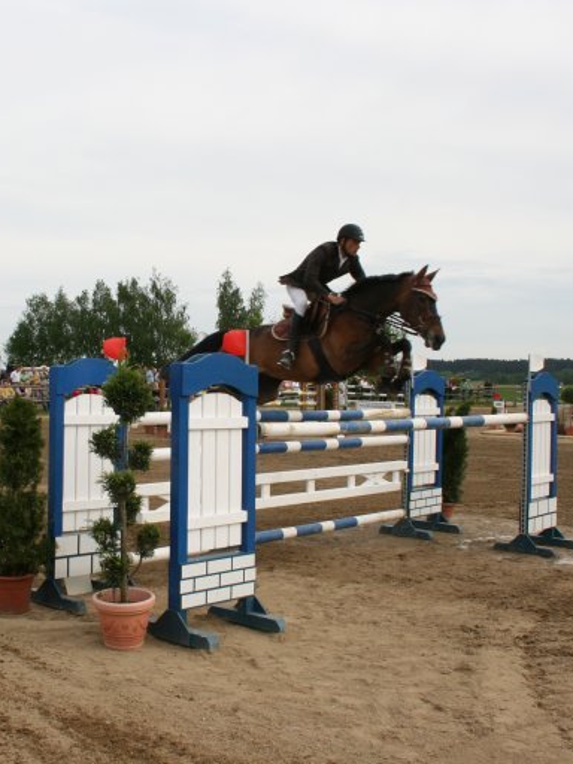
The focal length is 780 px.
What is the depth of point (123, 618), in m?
3.695
